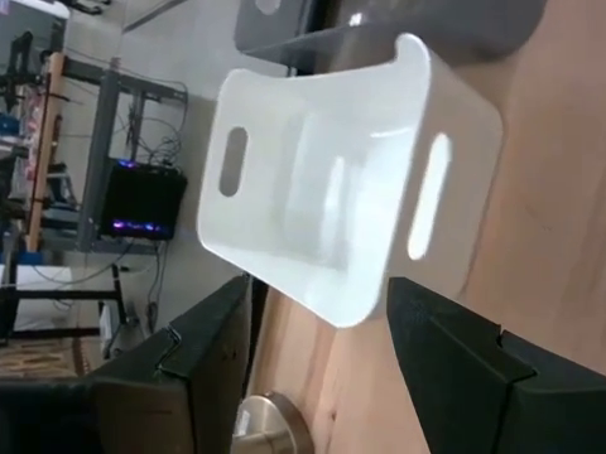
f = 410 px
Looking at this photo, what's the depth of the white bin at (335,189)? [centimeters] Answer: about 32.2 cm
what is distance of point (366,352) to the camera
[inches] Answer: about 11.2 in
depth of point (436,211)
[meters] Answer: about 0.194 m
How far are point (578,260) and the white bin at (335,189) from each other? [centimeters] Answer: about 17.1 cm
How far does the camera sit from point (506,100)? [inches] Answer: about 8.9 in
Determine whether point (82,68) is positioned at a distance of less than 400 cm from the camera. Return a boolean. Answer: true
